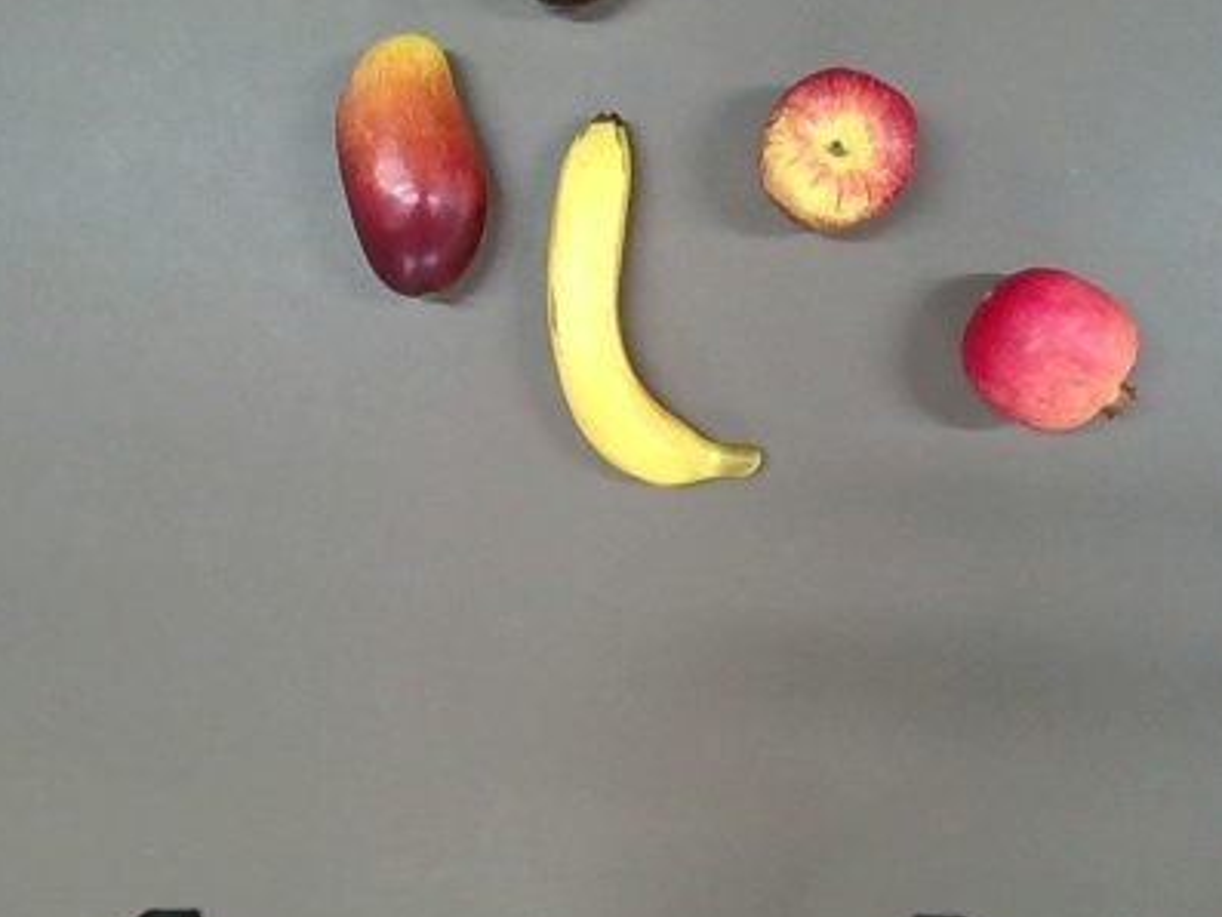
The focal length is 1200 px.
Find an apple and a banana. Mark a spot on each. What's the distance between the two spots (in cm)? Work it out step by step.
Apple: pixel (838, 146), depth ≈ 54.2 cm
Banana: pixel (626, 423), depth ≈ 59.5 cm
Offset across the image ≈ 15.6 cm
Depth offset = 59.5 - 54.2 = 5.3 cm
Total distance = √(offset across the image² + depth offset²) = √(15.6² + 5.3²) = 16.5 cm
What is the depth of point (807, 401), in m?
0.626
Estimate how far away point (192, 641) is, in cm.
66.0
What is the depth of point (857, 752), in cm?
66.0
